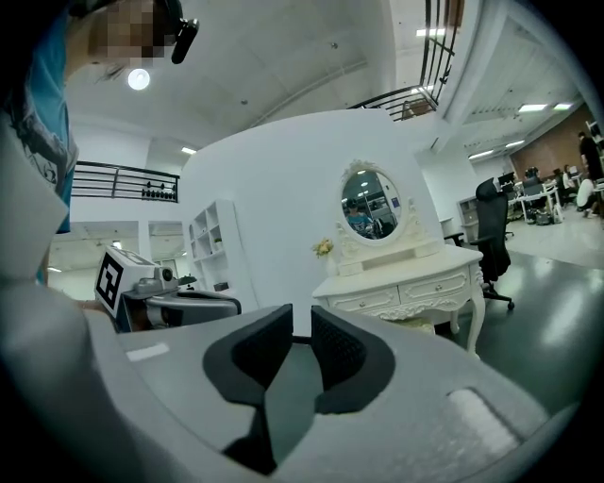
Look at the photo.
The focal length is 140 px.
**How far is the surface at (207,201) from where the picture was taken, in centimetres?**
207

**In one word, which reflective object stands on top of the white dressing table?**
Mirror.

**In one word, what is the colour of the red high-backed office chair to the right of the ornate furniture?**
Black.

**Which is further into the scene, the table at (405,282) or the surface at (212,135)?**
surface at (212,135)

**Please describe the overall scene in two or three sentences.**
The photograph shows a spacious indoor area with a curved white partition, an ornate cream-white piece of furniture with drawers, and a white shelving unit. People and desks are visible in the background on the right, while railings line the upper level. A gripper with two dark jaws occupies the foreground, and part of a person in blue clothing appears on the left.

